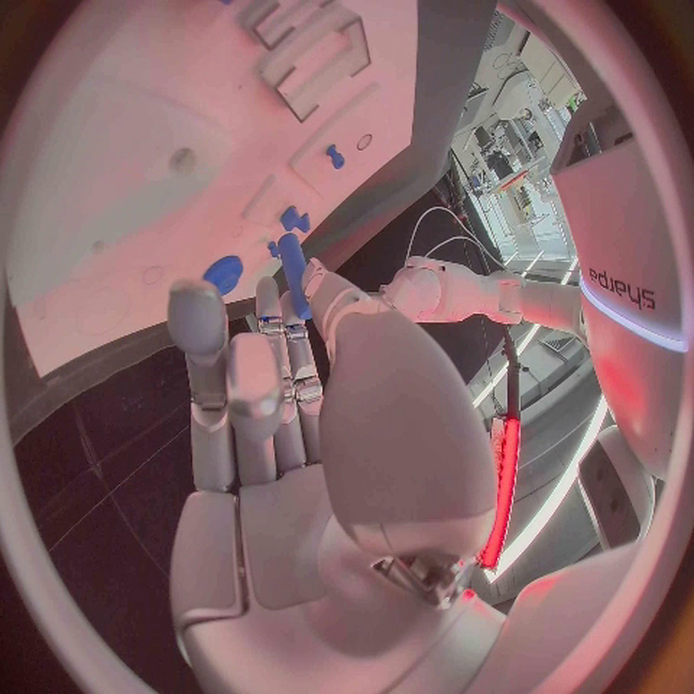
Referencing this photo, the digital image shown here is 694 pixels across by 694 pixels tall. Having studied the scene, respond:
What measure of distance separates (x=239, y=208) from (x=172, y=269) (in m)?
0.090

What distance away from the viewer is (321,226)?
0.352 meters

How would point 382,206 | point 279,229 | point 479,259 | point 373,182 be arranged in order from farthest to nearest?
point 479,259 > point 382,206 > point 373,182 > point 279,229

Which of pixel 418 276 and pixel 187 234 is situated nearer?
pixel 187 234

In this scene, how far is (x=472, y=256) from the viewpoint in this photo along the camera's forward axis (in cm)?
59.5

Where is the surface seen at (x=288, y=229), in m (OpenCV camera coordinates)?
(-0.066, -0.121, 0.227)

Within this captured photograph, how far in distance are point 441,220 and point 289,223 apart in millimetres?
652

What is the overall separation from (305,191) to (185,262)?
16.0cm

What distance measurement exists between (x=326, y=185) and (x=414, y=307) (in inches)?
9.45

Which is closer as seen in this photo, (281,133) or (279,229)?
(281,133)

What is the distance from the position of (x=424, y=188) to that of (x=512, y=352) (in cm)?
51.3

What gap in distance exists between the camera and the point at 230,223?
0.579 feet

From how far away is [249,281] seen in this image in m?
0.326

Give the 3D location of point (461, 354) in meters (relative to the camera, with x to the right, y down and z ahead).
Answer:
(0.640, 0.033, 0.909)

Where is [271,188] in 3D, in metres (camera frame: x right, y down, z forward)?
(-0.074, -0.136, 0.175)

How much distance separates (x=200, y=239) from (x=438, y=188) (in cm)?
79.2

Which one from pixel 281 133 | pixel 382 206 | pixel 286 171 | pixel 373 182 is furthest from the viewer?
pixel 382 206

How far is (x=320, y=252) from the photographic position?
0.481 meters

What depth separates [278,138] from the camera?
0.414 feet

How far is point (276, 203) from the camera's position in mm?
202

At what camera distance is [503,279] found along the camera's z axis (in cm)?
39.1

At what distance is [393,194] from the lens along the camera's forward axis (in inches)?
17.19

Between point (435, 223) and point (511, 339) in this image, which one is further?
point (435, 223)
